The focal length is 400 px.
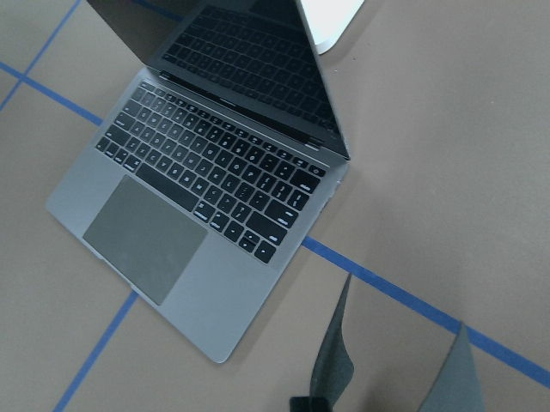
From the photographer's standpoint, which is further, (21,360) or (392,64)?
(21,360)

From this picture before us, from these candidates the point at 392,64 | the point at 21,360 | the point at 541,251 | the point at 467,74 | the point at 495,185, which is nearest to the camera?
the point at 541,251

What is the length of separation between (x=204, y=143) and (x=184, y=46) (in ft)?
0.320

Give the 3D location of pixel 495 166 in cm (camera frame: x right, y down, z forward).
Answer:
(18.4, -3.2, 33.1)

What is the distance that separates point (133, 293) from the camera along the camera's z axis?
41.4 cm

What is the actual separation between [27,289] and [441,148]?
19.15 inches

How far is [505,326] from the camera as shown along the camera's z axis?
0.952 ft

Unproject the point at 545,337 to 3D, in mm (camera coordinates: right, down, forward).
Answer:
(191, 94, 279)

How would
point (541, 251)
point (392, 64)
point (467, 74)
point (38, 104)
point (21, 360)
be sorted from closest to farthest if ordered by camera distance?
1. point (541, 251)
2. point (467, 74)
3. point (392, 64)
4. point (21, 360)
5. point (38, 104)

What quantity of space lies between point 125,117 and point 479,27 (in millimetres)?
399

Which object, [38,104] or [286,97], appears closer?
[286,97]

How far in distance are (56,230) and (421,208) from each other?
0.420 metres

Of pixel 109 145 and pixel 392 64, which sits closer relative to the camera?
pixel 392 64

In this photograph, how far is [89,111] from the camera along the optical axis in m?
0.534

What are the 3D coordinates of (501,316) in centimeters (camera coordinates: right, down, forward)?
(16.8, 8.3, 29.3)

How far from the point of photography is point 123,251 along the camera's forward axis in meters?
0.427

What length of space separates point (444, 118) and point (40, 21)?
0.660 metres

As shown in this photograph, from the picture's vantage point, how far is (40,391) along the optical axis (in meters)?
0.421

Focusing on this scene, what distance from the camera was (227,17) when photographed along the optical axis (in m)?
0.288

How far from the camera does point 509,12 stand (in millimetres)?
371

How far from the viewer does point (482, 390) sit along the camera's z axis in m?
0.282

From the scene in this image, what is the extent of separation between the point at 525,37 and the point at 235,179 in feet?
0.980

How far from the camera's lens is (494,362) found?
285mm
